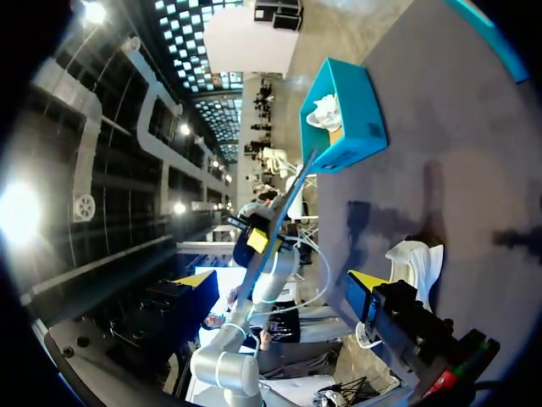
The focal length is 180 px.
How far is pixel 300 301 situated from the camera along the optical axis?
3951mm

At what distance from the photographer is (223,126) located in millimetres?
6864

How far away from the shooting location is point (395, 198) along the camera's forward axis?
39.1cm

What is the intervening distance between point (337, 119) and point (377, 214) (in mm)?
355

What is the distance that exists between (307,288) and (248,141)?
583.3 cm

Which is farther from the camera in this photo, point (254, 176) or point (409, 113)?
point (254, 176)

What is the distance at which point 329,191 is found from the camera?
2.655ft

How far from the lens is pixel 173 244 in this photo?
5.513 m

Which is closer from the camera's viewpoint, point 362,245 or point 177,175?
point 362,245

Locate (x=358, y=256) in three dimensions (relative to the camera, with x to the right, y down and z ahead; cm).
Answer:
(26.5, 16.8, 57.0)

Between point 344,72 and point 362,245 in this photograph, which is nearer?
point 344,72

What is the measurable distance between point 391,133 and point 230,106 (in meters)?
7.617

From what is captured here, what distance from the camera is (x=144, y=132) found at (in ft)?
12.321

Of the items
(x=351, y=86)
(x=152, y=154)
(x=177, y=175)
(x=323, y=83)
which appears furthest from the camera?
(x=177, y=175)

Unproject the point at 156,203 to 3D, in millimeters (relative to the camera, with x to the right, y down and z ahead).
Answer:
(-4124, -151, 4747)

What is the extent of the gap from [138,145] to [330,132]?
5525 millimetres

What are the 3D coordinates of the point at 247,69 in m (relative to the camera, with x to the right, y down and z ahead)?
(-1.191, -4.702, 4.585)

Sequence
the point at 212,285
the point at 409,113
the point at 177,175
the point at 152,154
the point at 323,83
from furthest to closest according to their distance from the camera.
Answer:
the point at 177,175 → the point at 152,154 → the point at 323,83 → the point at 409,113 → the point at 212,285

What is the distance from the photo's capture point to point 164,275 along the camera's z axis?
4731mm

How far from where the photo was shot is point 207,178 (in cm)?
711.7

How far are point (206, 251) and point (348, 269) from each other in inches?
238.73

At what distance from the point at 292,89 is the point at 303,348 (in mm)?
5918

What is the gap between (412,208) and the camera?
1.091ft
